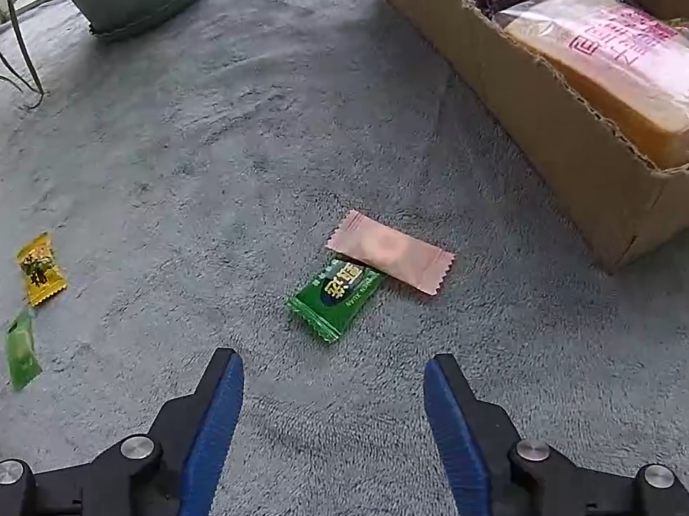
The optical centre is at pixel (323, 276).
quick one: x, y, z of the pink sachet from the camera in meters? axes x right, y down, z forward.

(0.014, -0.004, 0.184)

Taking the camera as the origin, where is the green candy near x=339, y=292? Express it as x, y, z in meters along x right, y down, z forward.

(0.005, 0.017, 0.178)

